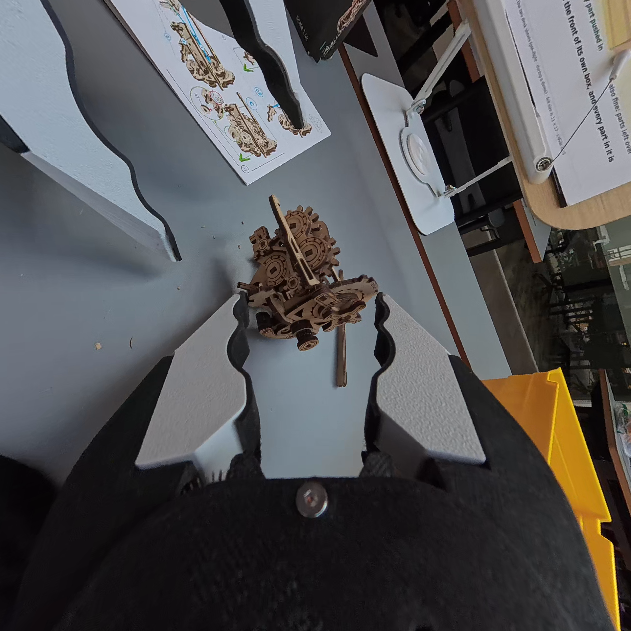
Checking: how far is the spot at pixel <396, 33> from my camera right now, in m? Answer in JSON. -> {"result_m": 1.929}
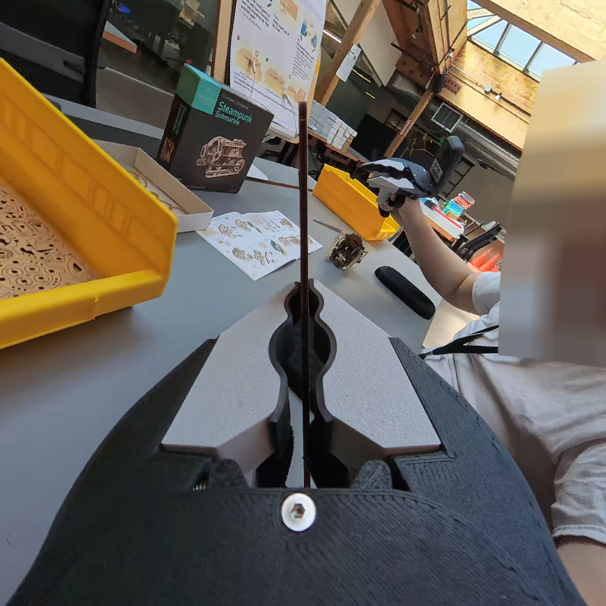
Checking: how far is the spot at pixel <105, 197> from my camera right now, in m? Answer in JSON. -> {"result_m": 0.265}
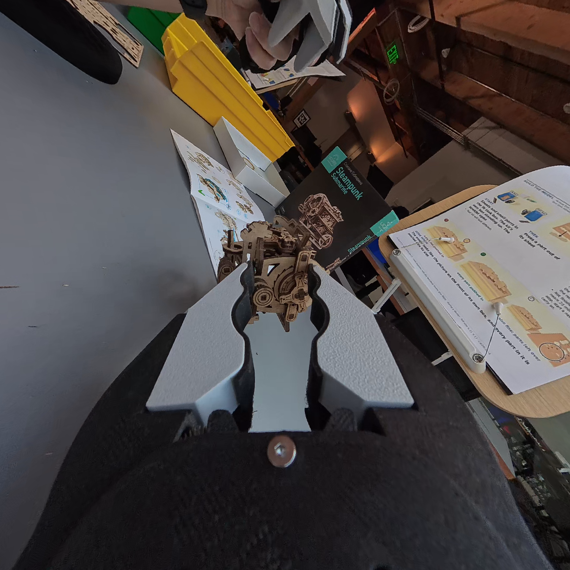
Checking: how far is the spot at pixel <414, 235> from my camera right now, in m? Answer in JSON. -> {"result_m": 0.425}
